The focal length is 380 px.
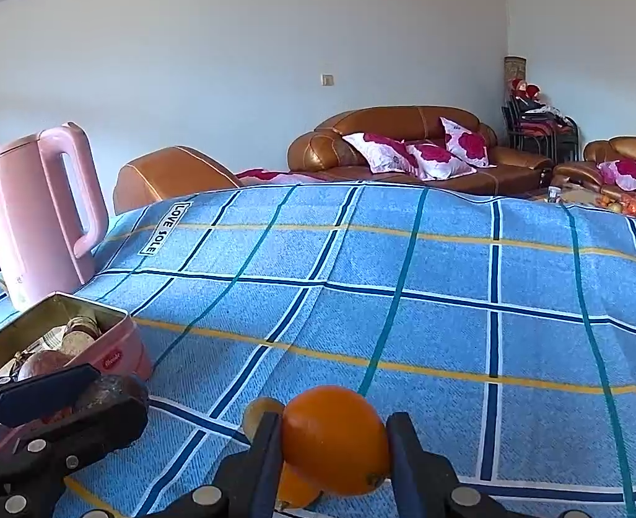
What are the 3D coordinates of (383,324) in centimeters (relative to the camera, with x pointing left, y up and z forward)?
(-4.8, -4.7, 27.0)

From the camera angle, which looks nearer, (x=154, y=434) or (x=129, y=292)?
(x=154, y=434)

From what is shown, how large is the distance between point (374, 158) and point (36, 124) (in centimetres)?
208.3

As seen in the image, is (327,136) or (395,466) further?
(327,136)

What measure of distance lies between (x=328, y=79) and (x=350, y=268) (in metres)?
2.72

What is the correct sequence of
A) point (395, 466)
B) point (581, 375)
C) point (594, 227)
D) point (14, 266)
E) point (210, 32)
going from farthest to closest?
point (210, 32) → point (14, 266) → point (594, 227) → point (581, 375) → point (395, 466)

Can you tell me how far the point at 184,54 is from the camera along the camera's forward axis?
6.840ft

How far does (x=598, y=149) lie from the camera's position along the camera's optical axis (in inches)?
109.94

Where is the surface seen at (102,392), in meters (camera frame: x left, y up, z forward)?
(0.091, -0.052, 0.133)

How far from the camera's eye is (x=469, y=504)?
0.209ft

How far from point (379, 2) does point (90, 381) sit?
343.4 centimetres

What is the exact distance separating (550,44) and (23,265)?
468.2cm

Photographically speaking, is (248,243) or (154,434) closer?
(154,434)

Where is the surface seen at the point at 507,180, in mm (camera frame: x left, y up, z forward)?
(-1379, 624, 2535)

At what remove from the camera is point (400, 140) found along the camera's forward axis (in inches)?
106.07

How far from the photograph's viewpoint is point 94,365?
207 millimetres

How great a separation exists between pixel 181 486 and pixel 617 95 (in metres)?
4.36

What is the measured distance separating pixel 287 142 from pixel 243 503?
2.73 meters

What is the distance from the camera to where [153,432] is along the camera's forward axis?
0.20 m

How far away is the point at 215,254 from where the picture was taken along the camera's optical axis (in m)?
0.40

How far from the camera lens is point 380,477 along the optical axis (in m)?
0.10

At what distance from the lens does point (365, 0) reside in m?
2.60

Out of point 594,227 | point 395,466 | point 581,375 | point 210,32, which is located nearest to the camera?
point 395,466
